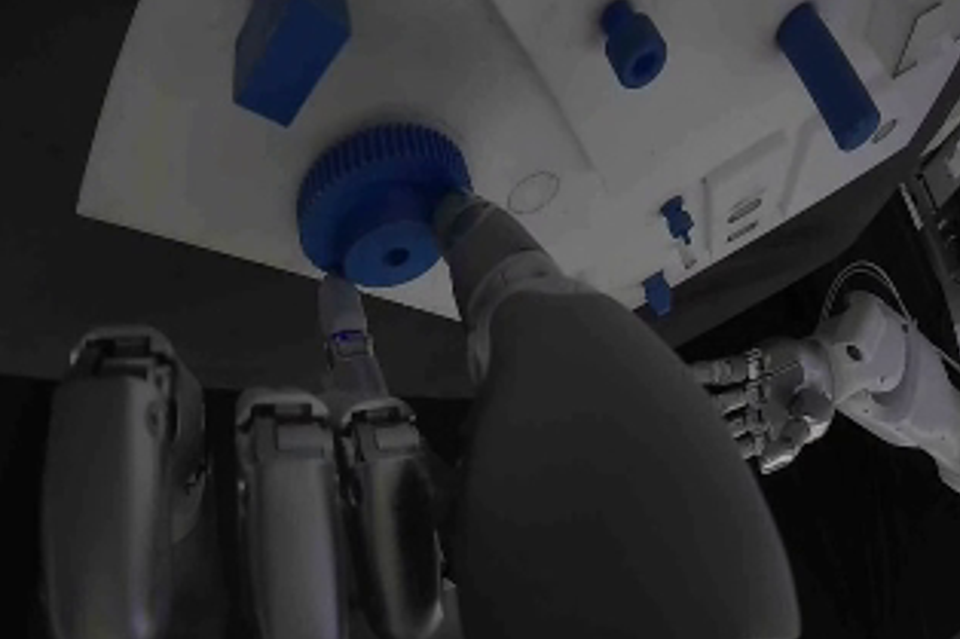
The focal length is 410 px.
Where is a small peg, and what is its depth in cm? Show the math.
Location: (631, 41)
Endpoints: (609, 7), (653, 80)
Apparent span = √((653 - 609)² + (80 - 7)²) = 85 px
Physical span ≈ 1.7 cm
Distance from the camera = focal length · physical span / apparent span = 410 · 1.7 / 85 = 8.2 cm
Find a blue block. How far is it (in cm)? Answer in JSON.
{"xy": [288, 32], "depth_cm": 5.6}
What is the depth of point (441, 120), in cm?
11.8
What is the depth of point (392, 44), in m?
0.091
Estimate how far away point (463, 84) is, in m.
0.108
